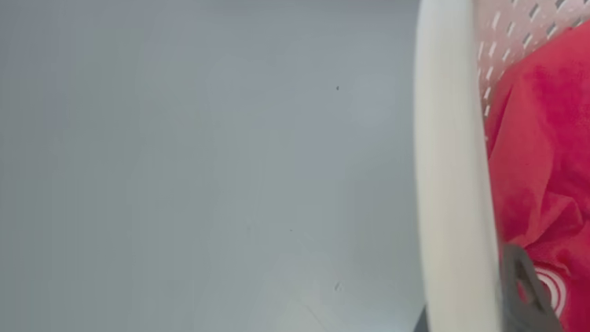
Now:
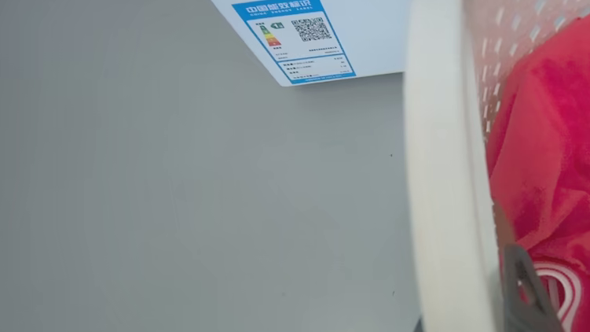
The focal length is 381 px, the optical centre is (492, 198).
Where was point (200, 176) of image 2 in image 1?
[176, 169]
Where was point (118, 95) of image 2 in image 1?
[90, 82]
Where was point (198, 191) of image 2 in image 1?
[172, 185]
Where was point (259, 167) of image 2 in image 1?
[239, 162]
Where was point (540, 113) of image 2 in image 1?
[530, 119]
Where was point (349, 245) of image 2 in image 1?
[331, 245]
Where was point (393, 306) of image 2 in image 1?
[374, 308]
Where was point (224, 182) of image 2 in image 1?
[201, 176]
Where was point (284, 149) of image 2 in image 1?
[265, 145]
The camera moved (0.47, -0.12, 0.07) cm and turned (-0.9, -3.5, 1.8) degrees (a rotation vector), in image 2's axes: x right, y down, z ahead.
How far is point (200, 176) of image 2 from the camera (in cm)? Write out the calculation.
Match in image 1: (176, 169)
Lens distortion: too large to triangulate
Depth by eye ≈ 20.1 cm
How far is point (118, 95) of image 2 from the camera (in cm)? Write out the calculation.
Match in image 1: (90, 82)
Lens distortion: too large to triangulate
Depth by eye ≈ 20.5 cm
